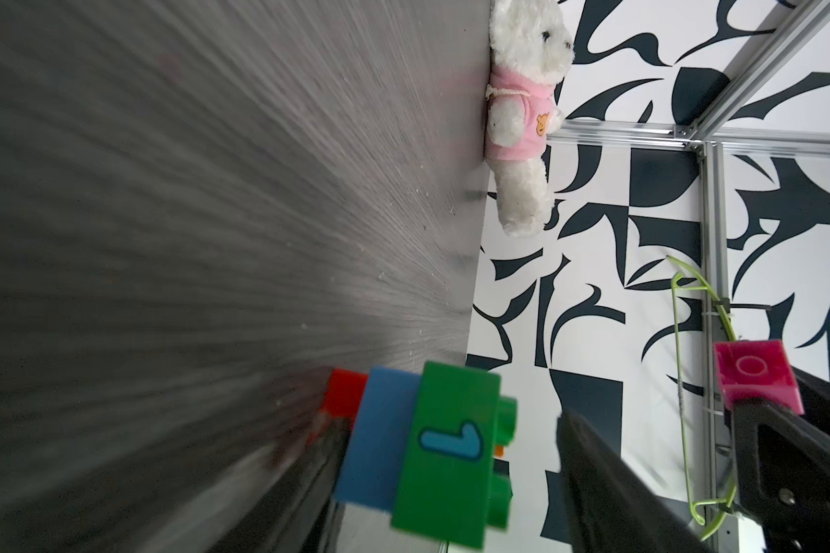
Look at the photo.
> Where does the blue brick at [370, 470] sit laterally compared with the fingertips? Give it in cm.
left by 2.0
